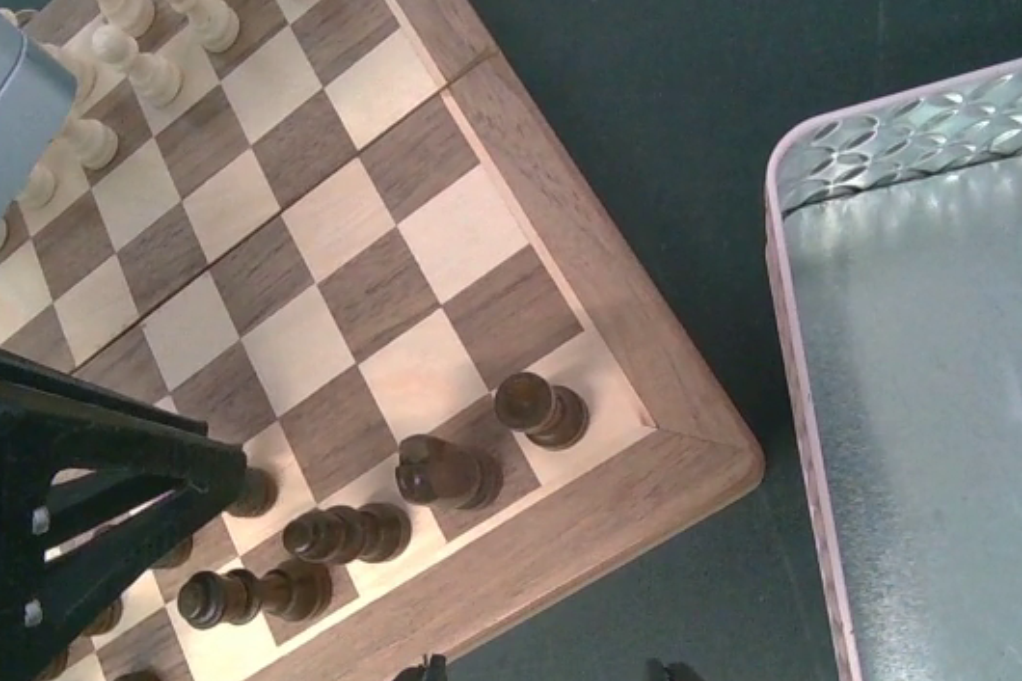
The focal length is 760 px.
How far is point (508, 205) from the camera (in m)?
0.212
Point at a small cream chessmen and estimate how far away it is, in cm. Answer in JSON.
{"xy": [155, 78], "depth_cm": 24.9}
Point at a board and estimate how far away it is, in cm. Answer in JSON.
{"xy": [319, 251], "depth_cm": 22.9}
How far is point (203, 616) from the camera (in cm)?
17.3
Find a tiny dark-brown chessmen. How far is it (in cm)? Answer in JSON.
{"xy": [340, 535], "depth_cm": 17.9}
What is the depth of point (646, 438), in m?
0.192
